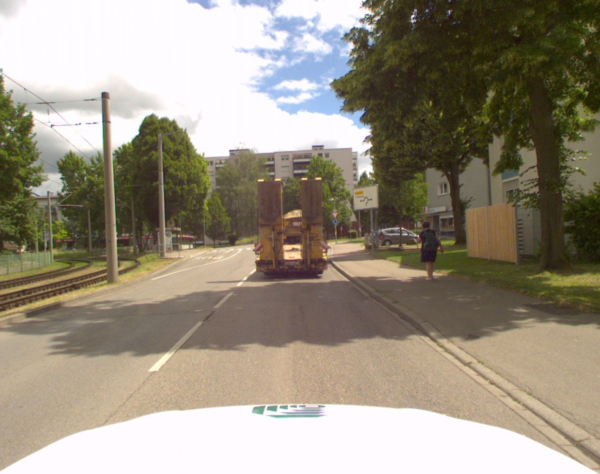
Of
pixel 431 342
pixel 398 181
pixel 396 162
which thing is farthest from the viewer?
pixel 398 181

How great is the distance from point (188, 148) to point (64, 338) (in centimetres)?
4289

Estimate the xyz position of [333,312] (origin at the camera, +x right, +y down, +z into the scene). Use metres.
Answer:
(0.65, 1.46, 8.99)

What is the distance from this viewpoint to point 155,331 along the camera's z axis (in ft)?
24.1

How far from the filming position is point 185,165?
45.6 meters

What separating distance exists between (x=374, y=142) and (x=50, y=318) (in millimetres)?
8360

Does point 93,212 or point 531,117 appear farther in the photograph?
point 93,212

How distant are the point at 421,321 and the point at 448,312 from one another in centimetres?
84

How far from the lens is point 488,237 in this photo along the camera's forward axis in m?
16.6

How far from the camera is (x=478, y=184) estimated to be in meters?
42.0

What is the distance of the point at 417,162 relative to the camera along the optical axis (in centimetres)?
2625

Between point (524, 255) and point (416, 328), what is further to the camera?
point (524, 255)

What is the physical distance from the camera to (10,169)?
101 ft

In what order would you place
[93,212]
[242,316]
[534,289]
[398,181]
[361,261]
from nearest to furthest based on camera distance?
[242,316] → [534,289] → [361,261] → [398,181] → [93,212]

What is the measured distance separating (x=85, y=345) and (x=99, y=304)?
14.2 ft

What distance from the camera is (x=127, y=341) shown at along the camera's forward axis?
675 cm

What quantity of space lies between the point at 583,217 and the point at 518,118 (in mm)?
3399

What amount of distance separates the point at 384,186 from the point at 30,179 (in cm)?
2690

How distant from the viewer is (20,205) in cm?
3857

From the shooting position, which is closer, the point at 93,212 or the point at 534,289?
the point at 534,289

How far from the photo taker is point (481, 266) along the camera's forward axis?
14847 millimetres

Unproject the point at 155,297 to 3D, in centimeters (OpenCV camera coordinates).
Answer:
(-377, 155, 1154)

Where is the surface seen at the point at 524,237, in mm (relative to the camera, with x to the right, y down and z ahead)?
(7806, 3, 16125)
